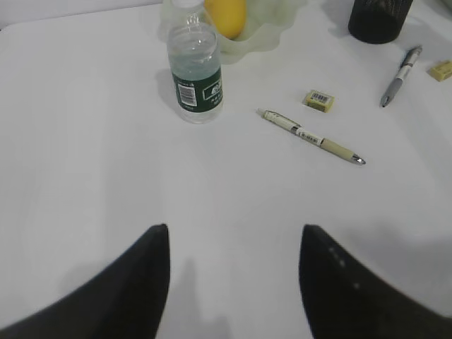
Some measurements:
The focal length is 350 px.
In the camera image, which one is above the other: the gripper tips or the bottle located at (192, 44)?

The bottle located at (192, 44) appears above the gripper tips in the camera image.

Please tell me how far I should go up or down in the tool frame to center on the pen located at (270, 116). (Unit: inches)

Move the gripper 1.5 inches down.

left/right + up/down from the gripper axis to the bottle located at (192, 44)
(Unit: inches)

Go 1.6 inches left and 2.2 inches up.

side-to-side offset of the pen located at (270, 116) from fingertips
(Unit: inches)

About 2.1 inches right, I think.

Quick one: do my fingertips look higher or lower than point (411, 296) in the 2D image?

In the 2D image, the fingertips appear higher than point (411, 296).

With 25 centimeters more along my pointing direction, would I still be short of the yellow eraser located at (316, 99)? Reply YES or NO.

YES.

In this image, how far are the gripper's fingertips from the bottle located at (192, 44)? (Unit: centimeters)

About 29.1 centimeters.

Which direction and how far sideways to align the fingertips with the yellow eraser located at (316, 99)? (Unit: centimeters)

Looks like 11.3 centimeters right.

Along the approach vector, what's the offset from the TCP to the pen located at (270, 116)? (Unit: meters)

0.342 meters more.

